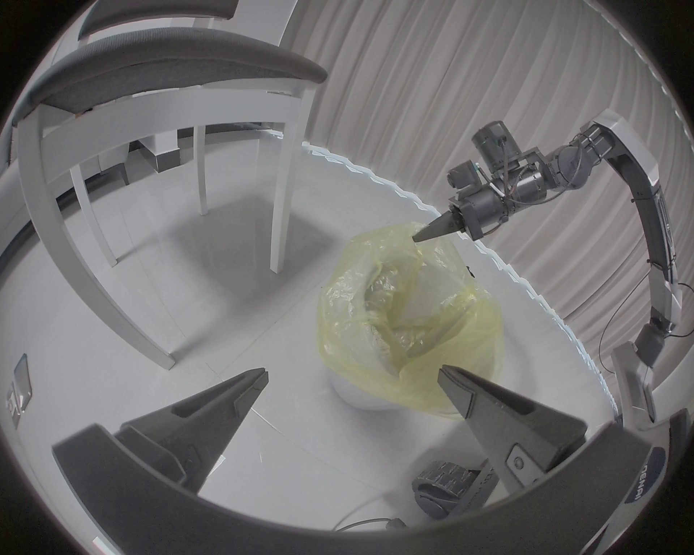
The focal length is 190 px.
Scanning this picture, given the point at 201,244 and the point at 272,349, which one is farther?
the point at 201,244

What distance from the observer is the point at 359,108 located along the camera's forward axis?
3.688ft

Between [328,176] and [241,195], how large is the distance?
1.953ft

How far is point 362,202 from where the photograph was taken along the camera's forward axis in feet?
3.15

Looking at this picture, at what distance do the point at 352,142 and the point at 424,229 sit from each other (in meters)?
1.48

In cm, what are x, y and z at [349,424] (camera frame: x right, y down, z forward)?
(0.4, 27.8, 30.0)

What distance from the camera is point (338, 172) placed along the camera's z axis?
1.20 meters

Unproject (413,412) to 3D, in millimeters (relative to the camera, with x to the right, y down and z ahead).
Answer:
(145, 296, 344)

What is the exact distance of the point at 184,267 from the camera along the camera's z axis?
1.266 feet

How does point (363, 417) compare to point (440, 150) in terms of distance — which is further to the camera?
point (440, 150)

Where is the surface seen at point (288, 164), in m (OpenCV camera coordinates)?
(-0.101, -0.195, 0.283)

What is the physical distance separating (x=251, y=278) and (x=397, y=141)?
4.371 ft

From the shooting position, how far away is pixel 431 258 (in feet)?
0.86

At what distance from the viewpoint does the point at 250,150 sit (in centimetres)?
105.4

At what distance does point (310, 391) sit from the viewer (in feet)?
1.06

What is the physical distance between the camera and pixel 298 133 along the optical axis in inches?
9.75

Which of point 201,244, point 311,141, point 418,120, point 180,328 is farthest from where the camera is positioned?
point 311,141

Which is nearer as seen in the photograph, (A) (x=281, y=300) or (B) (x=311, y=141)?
(A) (x=281, y=300)

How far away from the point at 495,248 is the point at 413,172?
2.703 feet

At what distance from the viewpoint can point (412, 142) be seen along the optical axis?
1.12 meters

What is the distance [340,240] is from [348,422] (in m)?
0.55

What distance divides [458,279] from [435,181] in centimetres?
120.3

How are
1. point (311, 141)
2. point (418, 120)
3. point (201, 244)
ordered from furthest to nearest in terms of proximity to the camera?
point (311, 141) → point (418, 120) → point (201, 244)
